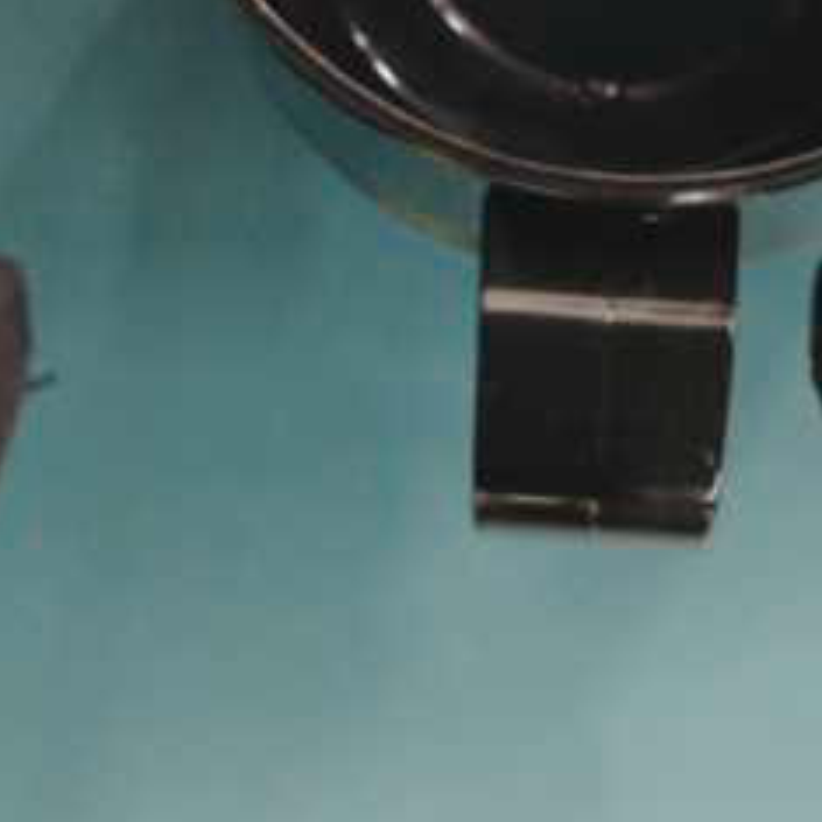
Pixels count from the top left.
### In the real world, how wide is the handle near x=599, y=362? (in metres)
I'd estimate 0.017 m.

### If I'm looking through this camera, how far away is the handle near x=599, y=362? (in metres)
Approximately 0.145 m.

